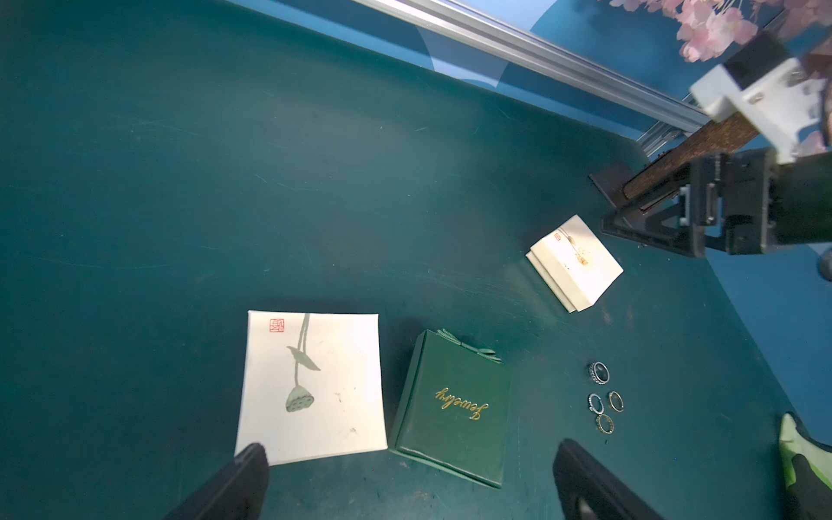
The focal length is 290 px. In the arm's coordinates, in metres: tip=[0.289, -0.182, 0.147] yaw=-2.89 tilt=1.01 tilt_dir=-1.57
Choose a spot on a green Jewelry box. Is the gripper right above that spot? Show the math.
Green Jewelry box: at (452, 416)
Spot straight below the gripper: (352, 441)
Error right in the image ≈ 0.070 m
Error up in the image ≈ 0.015 m
Image right, in the arm's axes = (cos(yaw), sin(yaw)) = (cos(-2.89), sin(-2.89)) = (-0.969, -0.249)
Image up, in the arm's axes = (-sin(yaw), cos(yaw)) = (0.249, -0.969)
Move = error right * image right + error up * image up = 0.070 * (-0.969, -0.249) + 0.015 * (0.249, -0.969) = (-0.064, -0.032) m
Goal = tip + move = (0.289, -0.182) + (-0.064, -0.032) = (0.225, -0.214) m
Length of the move = sqrt((-0.064)^2 + (-0.032)^2) = 0.072 m
Lined up (within 0.02 m)? 0.072 >= 0.02, so no
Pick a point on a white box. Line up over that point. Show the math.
White box: at (576, 266)
Spot straight below the gripper: (352, 441)
Error right in the image ≈ 0.232 m
Error up in the image ≈ 0.158 m
Image right, in the arm's axes = (cos(yaw), sin(yaw)) = (cos(-2.89), sin(-2.89)) = (-0.969, -0.249)
Image up, in the arm's axes = (-sin(yaw), cos(yaw)) = (0.249, -0.969)
Move = error right * image right + error up * image up = 0.232 * (-0.969, -0.249) + 0.158 * (0.249, -0.969) = (-0.185, -0.211) m
Goal = tip + move = (0.289, -0.182) + (-0.185, -0.211) = (0.104, -0.393) m
Length of the move = sqrt((-0.185)^2 + (-0.211)^2) = 0.281 m
Lined up before moving (within 0.02 m)? 0.281 >= 0.02, so no
